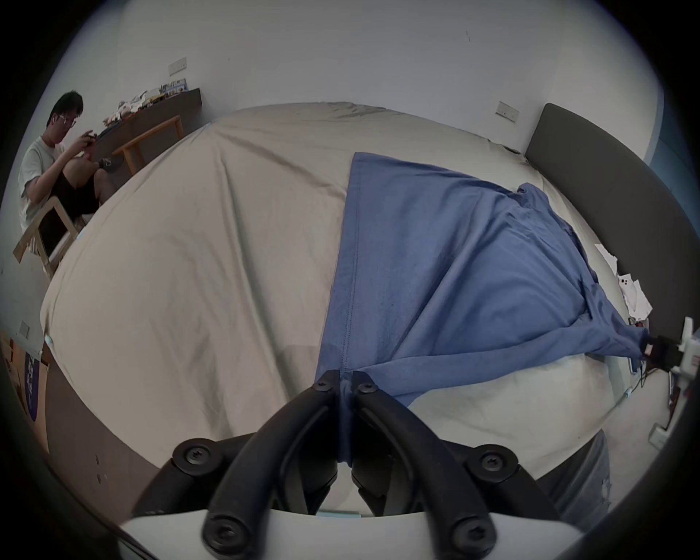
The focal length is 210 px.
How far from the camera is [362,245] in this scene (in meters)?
0.238

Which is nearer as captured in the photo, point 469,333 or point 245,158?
point 469,333

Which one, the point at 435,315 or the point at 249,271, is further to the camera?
the point at 249,271

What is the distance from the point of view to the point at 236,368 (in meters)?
0.157

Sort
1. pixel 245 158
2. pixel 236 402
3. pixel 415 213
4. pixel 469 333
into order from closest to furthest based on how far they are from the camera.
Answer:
pixel 236 402 → pixel 469 333 → pixel 415 213 → pixel 245 158

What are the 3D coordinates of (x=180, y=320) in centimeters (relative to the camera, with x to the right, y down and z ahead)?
(-18.4, 4.2, 17.3)

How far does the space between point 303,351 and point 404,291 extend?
4.40 inches

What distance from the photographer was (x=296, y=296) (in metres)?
0.203

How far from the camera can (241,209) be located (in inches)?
10.78

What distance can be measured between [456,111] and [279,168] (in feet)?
4.079

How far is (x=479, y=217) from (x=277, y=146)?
1.583 feet

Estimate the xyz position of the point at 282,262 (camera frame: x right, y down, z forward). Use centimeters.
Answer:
(-7.7, -2.1, 22.5)

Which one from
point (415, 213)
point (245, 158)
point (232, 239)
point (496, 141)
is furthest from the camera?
point (496, 141)

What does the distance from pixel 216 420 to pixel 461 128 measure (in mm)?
1587

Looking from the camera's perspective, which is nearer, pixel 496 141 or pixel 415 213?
pixel 415 213

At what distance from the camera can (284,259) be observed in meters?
0.227

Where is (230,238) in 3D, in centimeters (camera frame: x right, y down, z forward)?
(-15.7, -5.6, 23.8)

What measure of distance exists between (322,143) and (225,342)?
505 mm

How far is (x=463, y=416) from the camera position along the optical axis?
14.4 cm

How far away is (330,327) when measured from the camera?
6.99 inches

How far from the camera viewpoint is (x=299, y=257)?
0.757 ft

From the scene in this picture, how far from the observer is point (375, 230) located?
25.5 centimetres

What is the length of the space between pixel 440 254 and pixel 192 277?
302 millimetres
